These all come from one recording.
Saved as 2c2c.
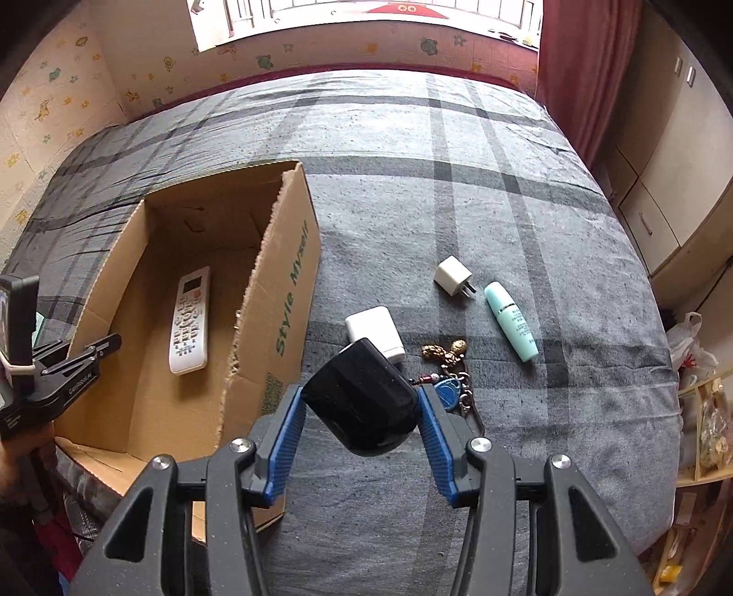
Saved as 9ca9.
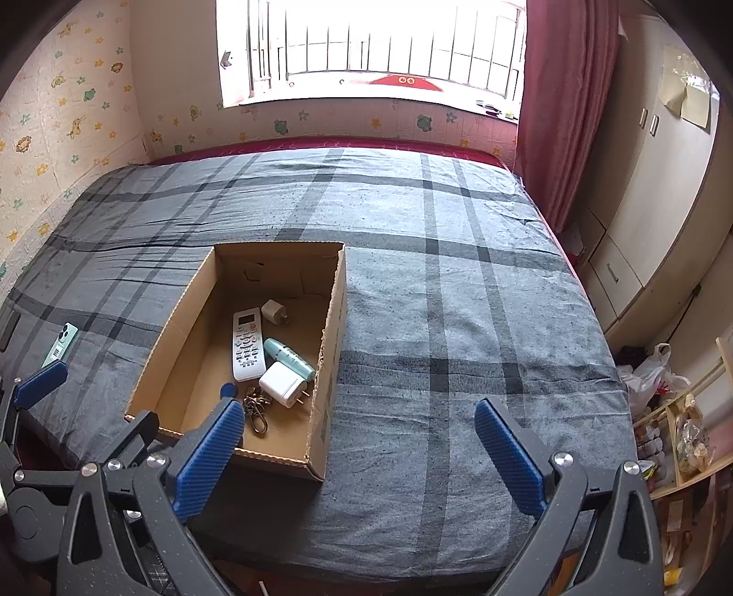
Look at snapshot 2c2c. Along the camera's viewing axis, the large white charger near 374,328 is 25 centimeters out.
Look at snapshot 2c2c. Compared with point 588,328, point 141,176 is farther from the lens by 22 centimeters.
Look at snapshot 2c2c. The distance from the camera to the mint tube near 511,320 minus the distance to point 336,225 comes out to -8 centimeters.
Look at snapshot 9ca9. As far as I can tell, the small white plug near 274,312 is 42 centimeters from the camera.
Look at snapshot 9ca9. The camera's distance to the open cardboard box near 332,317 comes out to 32 centimeters.
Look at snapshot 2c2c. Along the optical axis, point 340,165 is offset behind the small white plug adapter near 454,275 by 12 centimeters.
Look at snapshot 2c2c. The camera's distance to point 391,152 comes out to 41 centimeters.
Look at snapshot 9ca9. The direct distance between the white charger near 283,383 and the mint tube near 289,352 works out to 5 centimeters.
